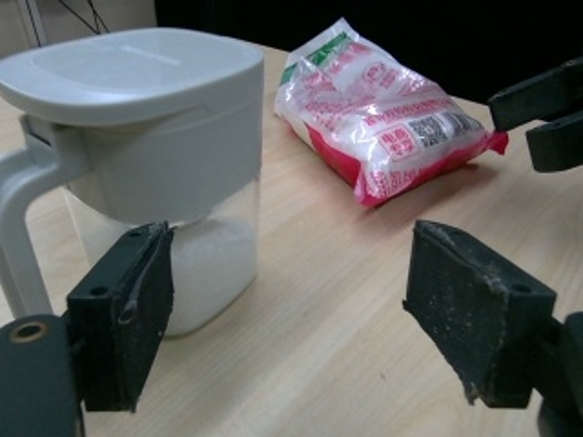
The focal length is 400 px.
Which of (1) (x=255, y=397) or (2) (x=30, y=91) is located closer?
(2) (x=30, y=91)

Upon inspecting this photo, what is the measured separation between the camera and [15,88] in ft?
0.35

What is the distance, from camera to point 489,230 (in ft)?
0.86

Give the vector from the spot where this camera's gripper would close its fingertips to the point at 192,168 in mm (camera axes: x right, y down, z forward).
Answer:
(-34, -24, 16)

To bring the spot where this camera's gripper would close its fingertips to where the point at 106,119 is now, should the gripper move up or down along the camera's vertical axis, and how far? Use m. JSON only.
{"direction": "up", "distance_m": 0.035}

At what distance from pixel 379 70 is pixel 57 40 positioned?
1.50 metres

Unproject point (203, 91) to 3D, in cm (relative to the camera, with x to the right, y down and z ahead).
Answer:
(-2.7, -3.9, 12.0)

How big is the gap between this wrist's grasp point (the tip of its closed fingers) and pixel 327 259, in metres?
0.12

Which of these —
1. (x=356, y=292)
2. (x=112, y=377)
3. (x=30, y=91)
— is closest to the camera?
(x=112, y=377)

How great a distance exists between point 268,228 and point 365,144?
0.277 ft

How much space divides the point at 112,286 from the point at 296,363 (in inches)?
4.76

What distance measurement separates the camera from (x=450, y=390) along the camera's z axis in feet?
0.56

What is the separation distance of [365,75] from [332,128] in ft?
0.36

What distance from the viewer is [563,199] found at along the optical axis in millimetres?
298

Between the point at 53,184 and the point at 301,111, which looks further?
the point at 301,111

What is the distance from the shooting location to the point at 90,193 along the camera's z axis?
13.1 centimetres

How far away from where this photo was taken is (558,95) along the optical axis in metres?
0.25

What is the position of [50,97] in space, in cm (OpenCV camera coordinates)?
(-6.6, -3.3, 10.3)

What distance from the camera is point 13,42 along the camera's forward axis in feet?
4.28

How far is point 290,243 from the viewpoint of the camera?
0.24m

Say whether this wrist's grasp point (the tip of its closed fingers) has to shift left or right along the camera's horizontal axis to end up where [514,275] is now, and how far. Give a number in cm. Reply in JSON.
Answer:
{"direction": "right", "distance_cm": 3.9}

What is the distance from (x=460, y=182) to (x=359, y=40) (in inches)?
7.00

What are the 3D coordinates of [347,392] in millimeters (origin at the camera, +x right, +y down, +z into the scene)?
(23, 71, 164)

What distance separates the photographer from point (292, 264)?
0.725ft

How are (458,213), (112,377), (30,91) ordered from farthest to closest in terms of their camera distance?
(458,213), (30,91), (112,377)

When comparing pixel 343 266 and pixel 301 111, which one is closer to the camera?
pixel 343 266

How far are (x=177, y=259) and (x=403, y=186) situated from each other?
0.17 meters
